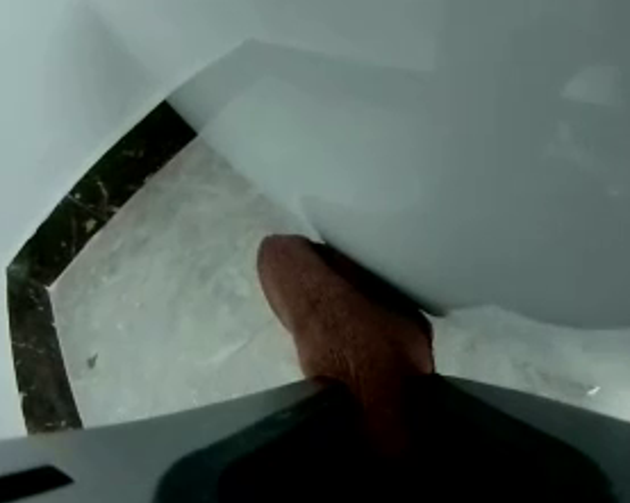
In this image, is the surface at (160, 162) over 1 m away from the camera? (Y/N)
N
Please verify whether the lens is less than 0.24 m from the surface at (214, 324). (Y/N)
N
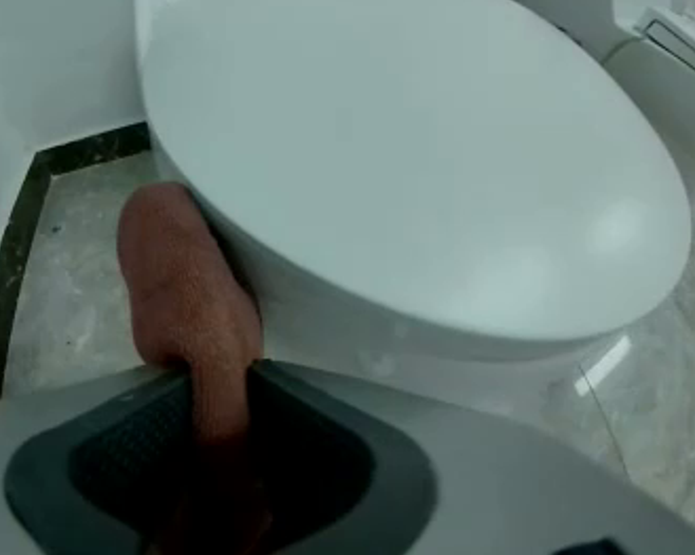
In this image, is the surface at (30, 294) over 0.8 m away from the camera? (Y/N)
N
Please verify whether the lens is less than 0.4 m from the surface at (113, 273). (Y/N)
N
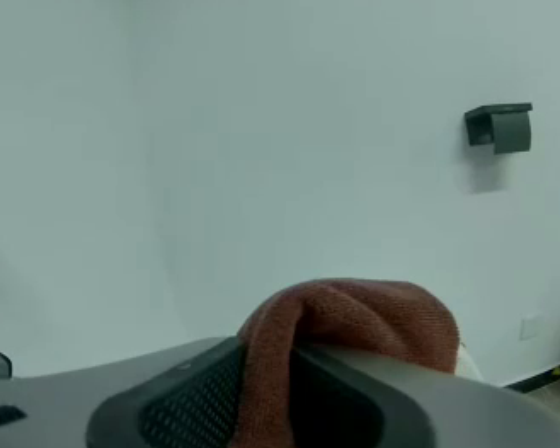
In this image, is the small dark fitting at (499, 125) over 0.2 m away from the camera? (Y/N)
Y
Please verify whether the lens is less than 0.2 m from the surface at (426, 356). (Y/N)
Y
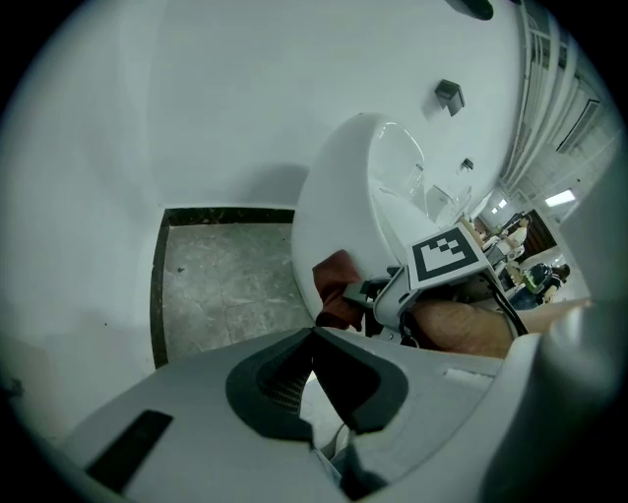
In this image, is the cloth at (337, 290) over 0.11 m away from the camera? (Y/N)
Y
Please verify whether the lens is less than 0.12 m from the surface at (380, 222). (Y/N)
N
